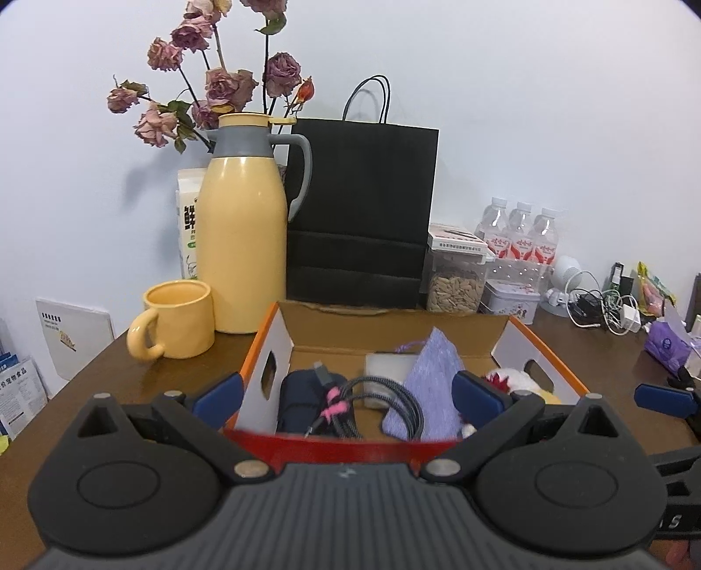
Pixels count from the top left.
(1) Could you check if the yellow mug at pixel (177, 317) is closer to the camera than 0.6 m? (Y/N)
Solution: Y
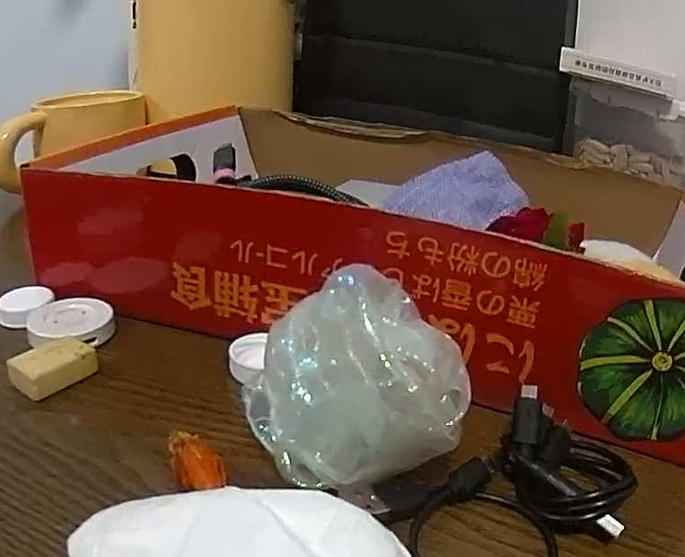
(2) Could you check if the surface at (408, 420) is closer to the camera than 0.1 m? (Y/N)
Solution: N
